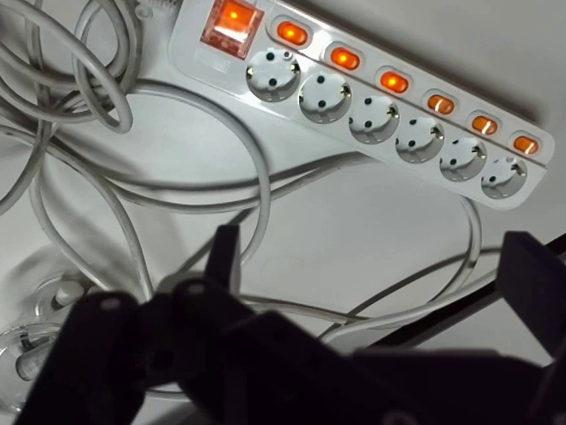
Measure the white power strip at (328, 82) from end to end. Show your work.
Real span: about 31.1 cm
Endpoints: (179, 11), (538, 182)
Span in the image = sqrt((538 - 179)^2 + (182 - 11)^2) = 398 px
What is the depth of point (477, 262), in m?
0.485
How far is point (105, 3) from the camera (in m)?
0.322
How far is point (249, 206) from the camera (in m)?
0.408
